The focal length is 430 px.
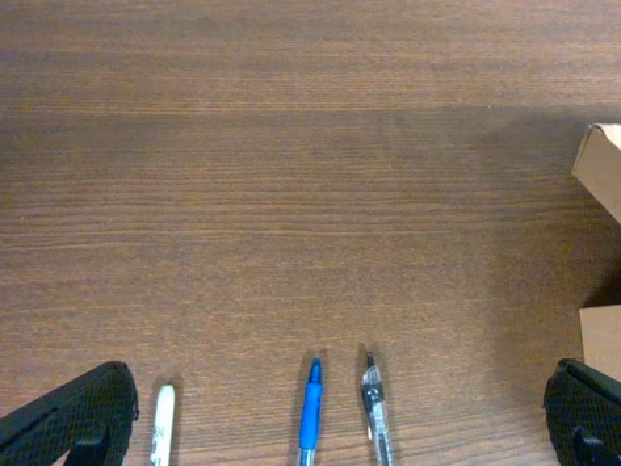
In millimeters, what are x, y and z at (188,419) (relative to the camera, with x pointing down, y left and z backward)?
(125, 81, -293)

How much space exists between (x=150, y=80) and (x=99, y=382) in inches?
12.83

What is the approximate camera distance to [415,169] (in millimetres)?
332

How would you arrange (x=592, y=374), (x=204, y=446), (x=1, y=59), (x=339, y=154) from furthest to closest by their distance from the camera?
(x=1, y=59), (x=339, y=154), (x=204, y=446), (x=592, y=374)

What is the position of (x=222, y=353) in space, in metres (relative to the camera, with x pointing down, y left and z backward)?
(0.084, 0.060, -0.303)

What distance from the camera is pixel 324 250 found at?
1.045 ft

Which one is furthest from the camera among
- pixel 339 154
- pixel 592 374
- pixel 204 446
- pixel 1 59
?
pixel 1 59

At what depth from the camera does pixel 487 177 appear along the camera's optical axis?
328mm

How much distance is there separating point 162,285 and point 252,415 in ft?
0.366

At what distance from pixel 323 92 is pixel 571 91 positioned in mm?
213

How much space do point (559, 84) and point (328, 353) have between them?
296 mm

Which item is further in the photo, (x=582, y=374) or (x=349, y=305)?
(x=349, y=305)

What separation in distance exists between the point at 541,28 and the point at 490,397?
317mm

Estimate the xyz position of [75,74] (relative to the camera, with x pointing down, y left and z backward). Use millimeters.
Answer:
(-130, 191, -363)

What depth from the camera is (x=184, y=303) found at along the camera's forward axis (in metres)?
0.313

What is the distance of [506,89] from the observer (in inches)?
13.65

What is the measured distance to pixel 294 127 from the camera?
1.131 ft

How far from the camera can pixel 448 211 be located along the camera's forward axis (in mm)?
322

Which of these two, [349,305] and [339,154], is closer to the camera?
[349,305]

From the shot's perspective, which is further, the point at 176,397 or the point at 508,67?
the point at 508,67

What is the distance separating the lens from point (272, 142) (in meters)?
0.342

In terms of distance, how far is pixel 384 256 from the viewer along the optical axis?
12.41 inches

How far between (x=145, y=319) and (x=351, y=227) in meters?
0.161
